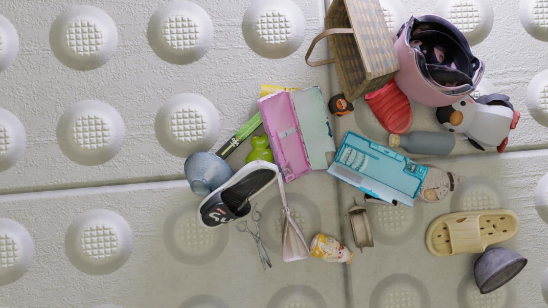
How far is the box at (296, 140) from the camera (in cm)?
111.3
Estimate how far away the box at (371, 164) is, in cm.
113.3
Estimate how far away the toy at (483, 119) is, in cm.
117.2
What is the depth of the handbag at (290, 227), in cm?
109.0
